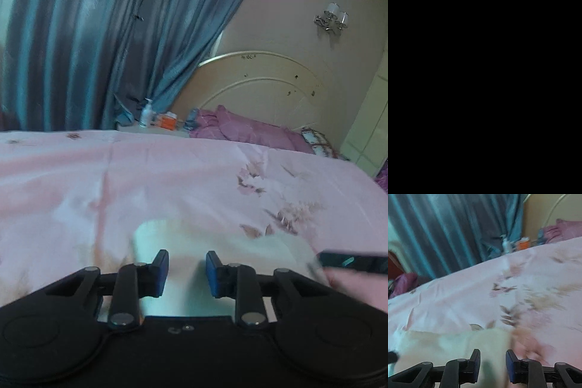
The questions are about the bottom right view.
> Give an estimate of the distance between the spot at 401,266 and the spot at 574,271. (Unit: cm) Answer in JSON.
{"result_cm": 176.5}
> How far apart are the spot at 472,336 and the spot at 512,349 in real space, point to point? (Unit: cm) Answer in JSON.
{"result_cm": 6.1}
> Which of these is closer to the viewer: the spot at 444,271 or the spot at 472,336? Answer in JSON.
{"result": "spot at 472,336"}
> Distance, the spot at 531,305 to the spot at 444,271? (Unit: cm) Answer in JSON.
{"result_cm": 145.9}
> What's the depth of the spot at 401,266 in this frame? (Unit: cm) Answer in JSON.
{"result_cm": 161.6}
